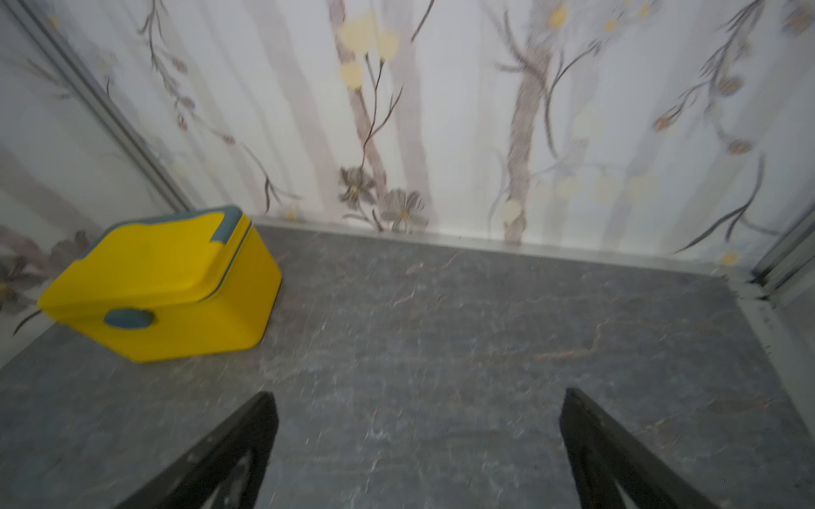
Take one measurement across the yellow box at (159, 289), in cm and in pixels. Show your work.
Real span: about 20.7 cm
Opposite edges: (149, 218), (169, 359)
Span in pixels = sqrt((169 - 149)^2 + (359 - 218)^2) = 142 px
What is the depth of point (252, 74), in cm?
46.0
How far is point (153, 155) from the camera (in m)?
0.640
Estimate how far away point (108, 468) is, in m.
0.360
